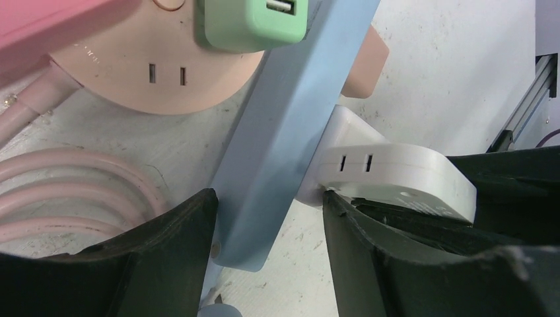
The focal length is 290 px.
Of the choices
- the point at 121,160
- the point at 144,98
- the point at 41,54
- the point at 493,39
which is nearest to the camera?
the point at 41,54

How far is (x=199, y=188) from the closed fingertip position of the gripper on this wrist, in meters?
0.05

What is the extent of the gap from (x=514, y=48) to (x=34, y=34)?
1.805 feet

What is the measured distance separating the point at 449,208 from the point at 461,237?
0.02 metres

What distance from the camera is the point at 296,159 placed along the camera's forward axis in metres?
0.14

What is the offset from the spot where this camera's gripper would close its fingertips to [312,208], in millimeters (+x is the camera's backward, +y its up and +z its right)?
(-82, -20, 33)

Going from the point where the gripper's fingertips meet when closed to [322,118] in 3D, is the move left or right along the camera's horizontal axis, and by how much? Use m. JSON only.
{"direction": "right", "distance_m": 0.028}

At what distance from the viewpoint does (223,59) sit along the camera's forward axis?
0.437ft

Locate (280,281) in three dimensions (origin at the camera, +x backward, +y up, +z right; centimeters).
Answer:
(-22.5, -9.4, 0.1)

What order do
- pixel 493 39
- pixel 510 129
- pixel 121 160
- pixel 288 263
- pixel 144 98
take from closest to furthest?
pixel 144 98 → pixel 121 160 → pixel 288 263 → pixel 493 39 → pixel 510 129

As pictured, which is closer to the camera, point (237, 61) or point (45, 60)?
point (45, 60)

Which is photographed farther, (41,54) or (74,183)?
(74,183)

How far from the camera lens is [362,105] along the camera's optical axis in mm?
242

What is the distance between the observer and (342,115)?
0.15 metres

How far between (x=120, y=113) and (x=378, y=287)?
13.5cm

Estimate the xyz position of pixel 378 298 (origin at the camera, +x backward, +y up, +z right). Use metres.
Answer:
(-0.067, -0.032, 0.024)

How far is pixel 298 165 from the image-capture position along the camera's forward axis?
0.468ft

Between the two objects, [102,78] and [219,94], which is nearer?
[102,78]

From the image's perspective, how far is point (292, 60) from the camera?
145 mm

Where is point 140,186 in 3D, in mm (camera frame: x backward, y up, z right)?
(-147, -13, -71)

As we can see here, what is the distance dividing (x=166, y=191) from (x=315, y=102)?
9.5 centimetres

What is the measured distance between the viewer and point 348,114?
15.0 centimetres

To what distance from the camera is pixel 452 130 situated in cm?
34.9

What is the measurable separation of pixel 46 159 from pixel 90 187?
2.1 cm

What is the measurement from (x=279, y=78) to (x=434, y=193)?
9.2 cm

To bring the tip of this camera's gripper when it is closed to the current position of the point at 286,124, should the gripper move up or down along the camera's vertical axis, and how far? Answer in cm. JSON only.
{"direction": "up", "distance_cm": 3.5}

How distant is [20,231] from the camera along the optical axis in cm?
11.3
